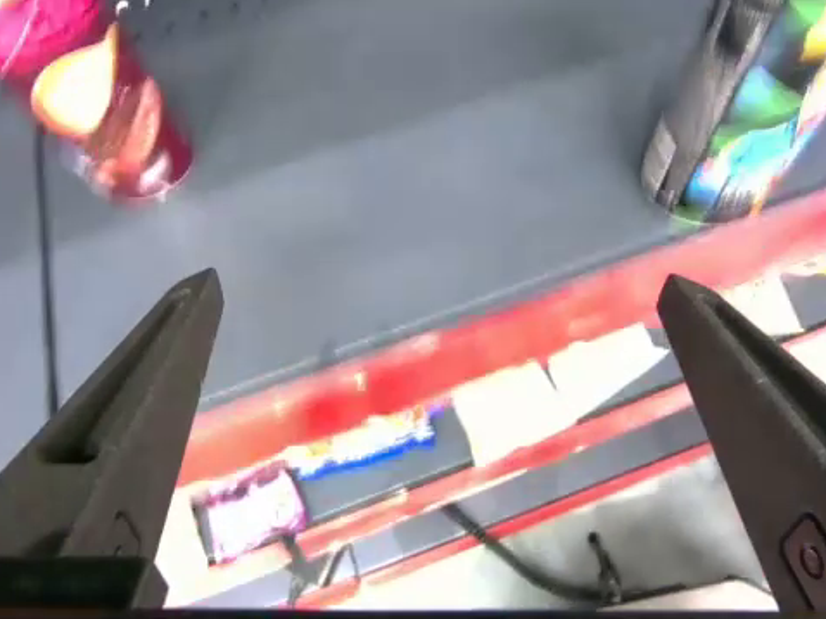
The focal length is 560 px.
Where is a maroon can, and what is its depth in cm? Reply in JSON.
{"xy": [50, 45], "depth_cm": 25.1}
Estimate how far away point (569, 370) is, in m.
0.665
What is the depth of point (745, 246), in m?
0.299
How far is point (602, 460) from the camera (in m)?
1.007
